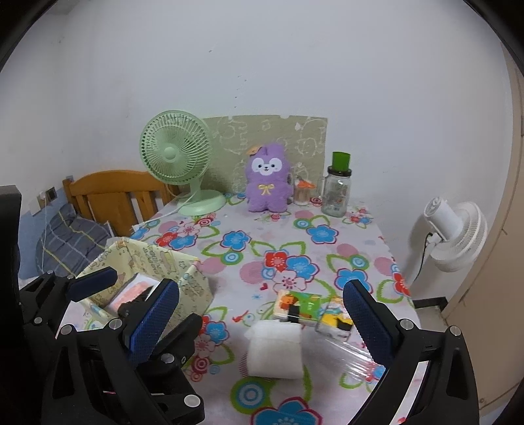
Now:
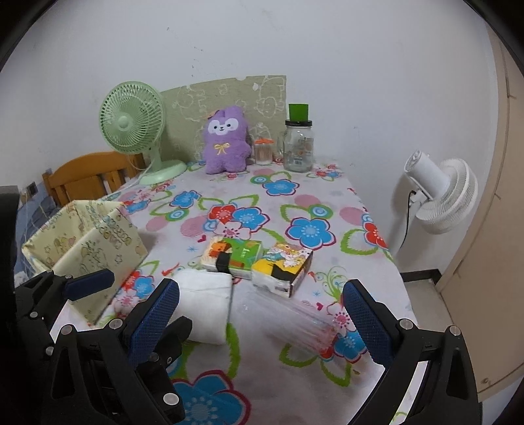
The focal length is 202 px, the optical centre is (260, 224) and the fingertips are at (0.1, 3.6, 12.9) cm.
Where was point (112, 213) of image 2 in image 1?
[190, 270]
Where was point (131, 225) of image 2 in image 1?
[204, 278]
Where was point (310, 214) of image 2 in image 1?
[351, 265]
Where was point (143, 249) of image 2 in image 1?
[210, 296]
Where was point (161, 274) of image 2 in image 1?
[233, 320]
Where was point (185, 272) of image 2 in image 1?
[263, 323]
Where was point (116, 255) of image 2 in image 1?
[192, 307]
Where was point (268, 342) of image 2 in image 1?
[331, 374]
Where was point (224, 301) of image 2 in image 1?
[298, 346]
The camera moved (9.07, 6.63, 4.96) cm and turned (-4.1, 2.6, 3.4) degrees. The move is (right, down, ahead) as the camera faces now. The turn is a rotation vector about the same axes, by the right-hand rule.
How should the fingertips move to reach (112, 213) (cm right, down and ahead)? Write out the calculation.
Match in image 1: (190, 270)
Lens distortion: too large to triangulate
Depth ≈ 21.5 cm
Right of the camera ≈ -19.6 cm
Down from the camera ≈ -1.4 cm
From the fingertips = (right, down, depth) − fingertips = (-19.6, -1.4, 21.5) − (0.1, 3.6, 12.9) = (-19.7, -5.0, 8.6) cm
Between the fingers? no
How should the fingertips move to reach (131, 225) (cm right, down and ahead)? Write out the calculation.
Match in image 1: (204, 278)
Lens distortion: too large to triangulate
Depth ≈ 25.0 cm
Right of the camera ≈ -18.7 cm
Down from the camera ≈ 0.2 cm
From the fingertips = (right, down, depth) − fingertips = (-18.7, 0.2, 25.0) − (0.1, 3.6, 12.9) = (-18.8, -3.4, 12.1) cm
Between the fingers? no
